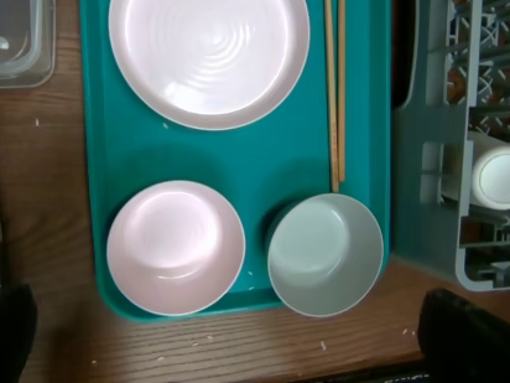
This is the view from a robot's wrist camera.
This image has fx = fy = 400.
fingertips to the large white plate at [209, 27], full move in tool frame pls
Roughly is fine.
left by 2 centimetres, up by 2 centimetres and forward by 33 centimetres

